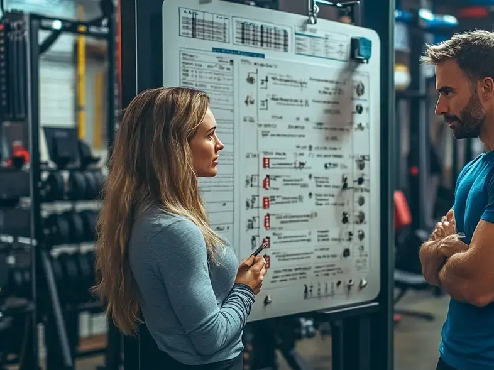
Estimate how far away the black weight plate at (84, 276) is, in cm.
386.5
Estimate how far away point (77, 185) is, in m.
3.88
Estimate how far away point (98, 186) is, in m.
4.02
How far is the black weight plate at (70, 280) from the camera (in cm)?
381.4
